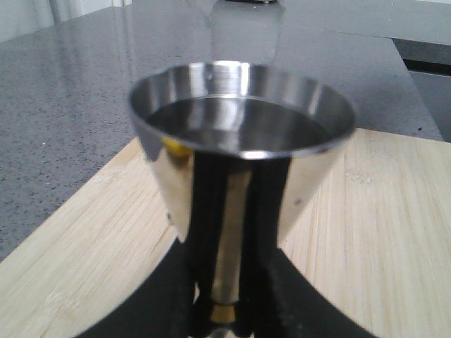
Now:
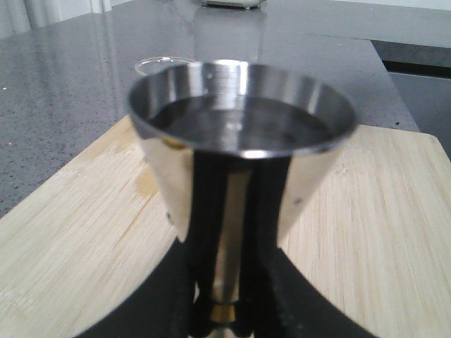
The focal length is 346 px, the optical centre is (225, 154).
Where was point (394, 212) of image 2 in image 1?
[419, 224]
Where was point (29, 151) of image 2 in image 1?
[63, 152]
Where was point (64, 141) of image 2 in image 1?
[95, 142]
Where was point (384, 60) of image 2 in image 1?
[405, 59]
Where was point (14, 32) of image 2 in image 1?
[39, 26]
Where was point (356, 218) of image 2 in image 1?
[381, 230]
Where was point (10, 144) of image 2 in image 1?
[44, 143]
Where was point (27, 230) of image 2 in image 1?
[70, 233]
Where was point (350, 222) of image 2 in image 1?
[376, 233]
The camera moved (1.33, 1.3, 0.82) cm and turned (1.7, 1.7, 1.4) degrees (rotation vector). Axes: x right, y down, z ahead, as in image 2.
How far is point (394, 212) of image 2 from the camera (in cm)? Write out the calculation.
Match in image 1: (419, 224)
Lens distortion: small
Corrected for the turn = (419, 224) rotated by (-1.7, -1.7, -1.4) degrees = (409, 229)
Parallax in y = 229 - 212 = 17 px
Pixels from centre = 229 - 154 = 75 px
Depth = (focal length * move down - pixels from centre * move ahead) / parallax = (346 * 1.3 - 75 * 0.82) / 17 = (449.8 - 61.5) / 17 = 388.3 / 17 = 22.8 cm
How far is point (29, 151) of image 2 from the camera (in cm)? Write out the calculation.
Match in image 1: (63, 152)
Lens distortion: small
Corrected for the turn = (63, 152) rotated by (-1.7, -1.7, -1.4) degrees = (50, 166)
Parallax in x = 50 - 29 = 21 px
Pixels from centre = 50 - 225 = -175 px
Depth = (focal length * move right - pixels from centre * move ahead) / parallax = (346 * 1.33 - (-175) * 0.82) / 21 = (460.18 - (-143.5)) / 21 = 603.68 / 21 = 28.7 cm
